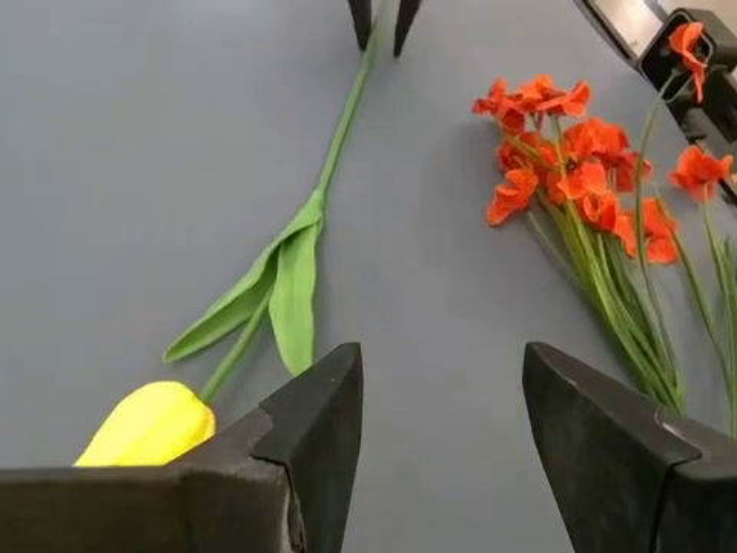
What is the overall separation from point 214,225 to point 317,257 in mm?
51

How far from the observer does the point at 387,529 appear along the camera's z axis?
0.177 meters

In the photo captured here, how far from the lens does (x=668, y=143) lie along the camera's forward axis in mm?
302

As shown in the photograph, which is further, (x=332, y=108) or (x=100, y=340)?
(x=332, y=108)

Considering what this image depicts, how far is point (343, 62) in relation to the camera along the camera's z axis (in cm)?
31.2

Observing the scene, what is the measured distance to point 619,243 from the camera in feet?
0.741

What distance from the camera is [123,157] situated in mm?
253

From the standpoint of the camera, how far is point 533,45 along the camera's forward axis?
34.9 cm

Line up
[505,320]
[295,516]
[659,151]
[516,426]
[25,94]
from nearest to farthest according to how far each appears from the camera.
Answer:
[295,516]
[516,426]
[505,320]
[25,94]
[659,151]

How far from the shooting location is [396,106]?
0.297 metres

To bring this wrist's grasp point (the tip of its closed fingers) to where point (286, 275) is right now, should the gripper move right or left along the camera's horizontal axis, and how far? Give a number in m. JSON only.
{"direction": "left", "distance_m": 0.050}

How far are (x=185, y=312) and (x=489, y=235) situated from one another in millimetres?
149

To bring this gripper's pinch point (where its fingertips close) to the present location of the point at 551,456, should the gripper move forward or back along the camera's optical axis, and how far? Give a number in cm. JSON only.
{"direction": "back", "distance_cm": 2.0}

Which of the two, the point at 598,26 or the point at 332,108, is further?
the point at 598,26

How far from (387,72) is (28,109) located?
19.6 cm

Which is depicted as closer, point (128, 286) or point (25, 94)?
point (128, 286)

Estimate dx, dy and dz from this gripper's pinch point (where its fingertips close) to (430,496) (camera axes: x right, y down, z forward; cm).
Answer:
(0.7, 6.3, 7.6)

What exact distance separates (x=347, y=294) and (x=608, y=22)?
0.320m

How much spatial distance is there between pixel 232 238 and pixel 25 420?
0.344 ft

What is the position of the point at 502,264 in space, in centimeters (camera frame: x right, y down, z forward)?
(6.7, -0.6, 24.5)

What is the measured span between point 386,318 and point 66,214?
15.2cm

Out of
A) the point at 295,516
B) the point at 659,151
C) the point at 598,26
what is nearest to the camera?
the point at 295,516

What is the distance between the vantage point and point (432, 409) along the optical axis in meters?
0.203

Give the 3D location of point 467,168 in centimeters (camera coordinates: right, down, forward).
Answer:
(5.6, -6.1, 27.7)

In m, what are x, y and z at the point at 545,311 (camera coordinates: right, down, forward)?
(0.085, 0.017, 0.234)

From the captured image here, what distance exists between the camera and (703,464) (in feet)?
0.180

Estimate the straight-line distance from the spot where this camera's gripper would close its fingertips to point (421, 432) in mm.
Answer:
98
